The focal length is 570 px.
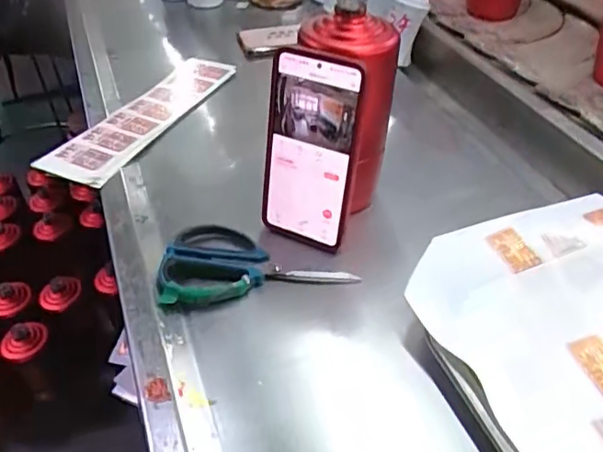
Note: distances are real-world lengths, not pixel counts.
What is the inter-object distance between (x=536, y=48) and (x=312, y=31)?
0.461 meters

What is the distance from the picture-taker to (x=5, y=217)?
121.4cm

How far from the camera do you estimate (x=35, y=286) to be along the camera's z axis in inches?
47.38

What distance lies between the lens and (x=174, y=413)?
392 mm

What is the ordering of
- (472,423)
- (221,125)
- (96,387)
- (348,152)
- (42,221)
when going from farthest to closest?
(42,221), (96,387), (221,125), (348,152), (472,423)

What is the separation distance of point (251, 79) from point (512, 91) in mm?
362

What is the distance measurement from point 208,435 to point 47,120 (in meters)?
1.922

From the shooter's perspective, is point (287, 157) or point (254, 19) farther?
point (254, 19)

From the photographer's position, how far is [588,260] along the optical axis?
18.68 inches

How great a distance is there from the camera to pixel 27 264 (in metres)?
1.196

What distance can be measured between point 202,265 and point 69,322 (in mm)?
653

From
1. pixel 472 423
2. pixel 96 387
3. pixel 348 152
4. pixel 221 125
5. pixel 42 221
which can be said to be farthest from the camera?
pixel 42 221

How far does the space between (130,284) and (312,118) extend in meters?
0.204

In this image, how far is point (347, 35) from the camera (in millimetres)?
469

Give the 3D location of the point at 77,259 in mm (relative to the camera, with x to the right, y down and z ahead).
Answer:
(-462, 69, 1184)

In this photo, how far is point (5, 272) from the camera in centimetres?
120.3

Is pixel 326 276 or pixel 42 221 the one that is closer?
pixel 326 276

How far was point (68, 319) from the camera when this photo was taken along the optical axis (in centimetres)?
103.5

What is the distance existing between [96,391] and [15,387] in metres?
0.143

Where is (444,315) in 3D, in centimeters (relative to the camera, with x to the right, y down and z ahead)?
(10.6, 6.6, 42.5)

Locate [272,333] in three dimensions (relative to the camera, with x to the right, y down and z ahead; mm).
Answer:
(-23, 84, 447)

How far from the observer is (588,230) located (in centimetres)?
49.5

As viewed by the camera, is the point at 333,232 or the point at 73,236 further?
the point at 73,236
